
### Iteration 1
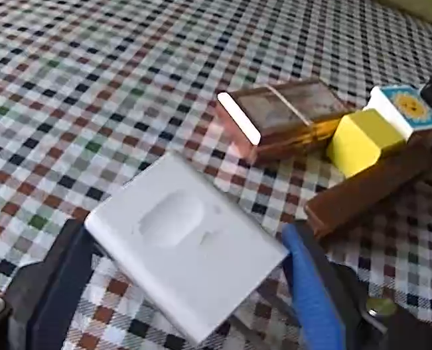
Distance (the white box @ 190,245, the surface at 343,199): 8.8 centimetres.

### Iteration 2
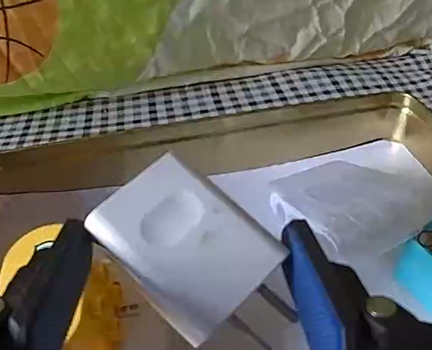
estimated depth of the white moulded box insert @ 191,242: 10.8 centimetres.
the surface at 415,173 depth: 25.3 centimetres.
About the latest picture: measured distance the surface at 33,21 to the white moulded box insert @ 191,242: 24.0 centimetres.
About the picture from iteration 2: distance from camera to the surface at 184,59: 33.3 centimetres.
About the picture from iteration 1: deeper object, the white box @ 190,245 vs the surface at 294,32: The surface at 294,32.
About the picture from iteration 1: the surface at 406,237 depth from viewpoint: 19.2 centimetres.
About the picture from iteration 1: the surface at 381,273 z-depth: 17.4 centimetres.
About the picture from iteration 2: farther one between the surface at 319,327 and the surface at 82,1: The surface at 82,1.
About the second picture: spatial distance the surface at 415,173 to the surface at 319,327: 20.4 centimetres.
